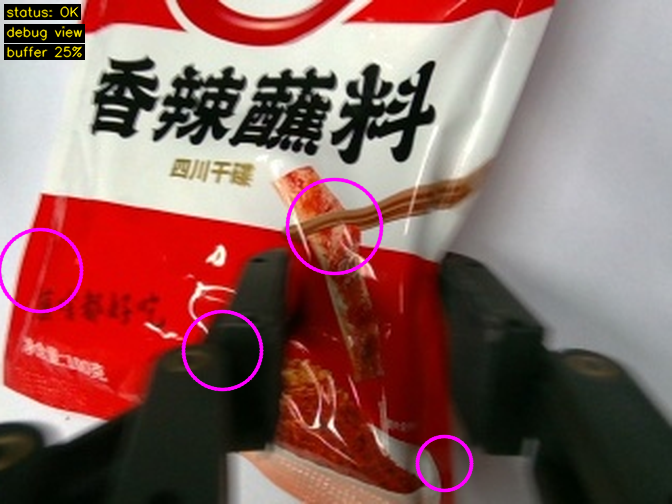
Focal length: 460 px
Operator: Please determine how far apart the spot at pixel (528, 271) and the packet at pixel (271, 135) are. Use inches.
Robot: approx 2.6 inches
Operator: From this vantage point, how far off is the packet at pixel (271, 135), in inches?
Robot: Looks like 3.9 inches.
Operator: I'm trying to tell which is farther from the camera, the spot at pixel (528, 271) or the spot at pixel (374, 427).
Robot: The farther one is the spot at pixel (528, 271).
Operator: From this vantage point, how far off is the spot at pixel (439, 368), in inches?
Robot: It's 3.5 inches away.
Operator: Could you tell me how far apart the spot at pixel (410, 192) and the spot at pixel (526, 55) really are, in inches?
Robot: Looks like 1.3 inches.
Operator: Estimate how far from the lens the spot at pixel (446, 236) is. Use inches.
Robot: Looks like 3.5 inches.
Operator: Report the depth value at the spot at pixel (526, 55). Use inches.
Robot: I'd estimate 3.5 inches.
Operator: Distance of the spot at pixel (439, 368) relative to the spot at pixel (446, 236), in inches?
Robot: About 1.0 inches.
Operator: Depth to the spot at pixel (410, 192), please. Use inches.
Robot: 3.4 inches or so.
